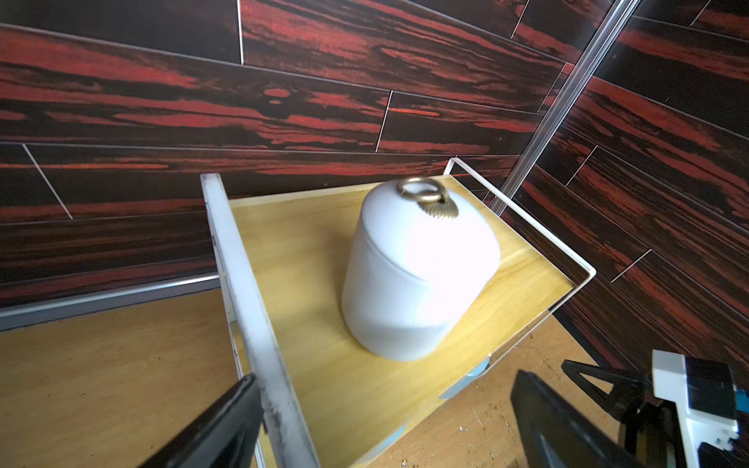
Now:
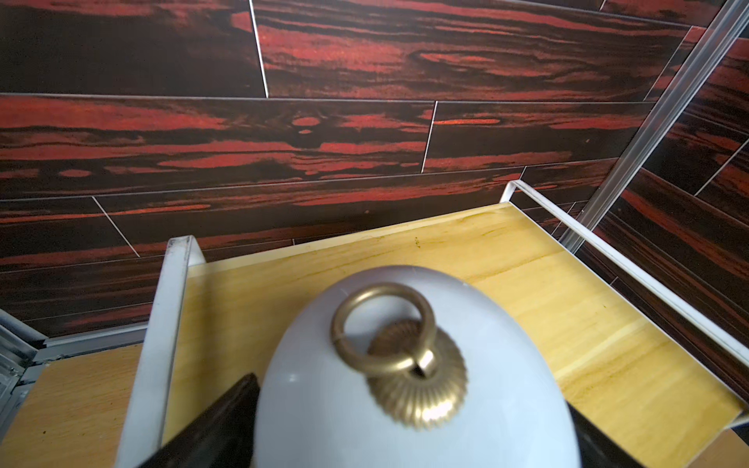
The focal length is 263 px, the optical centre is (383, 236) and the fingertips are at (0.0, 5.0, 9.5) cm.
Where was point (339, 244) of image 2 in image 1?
[331, 194]
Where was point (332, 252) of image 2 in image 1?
[327, 198]
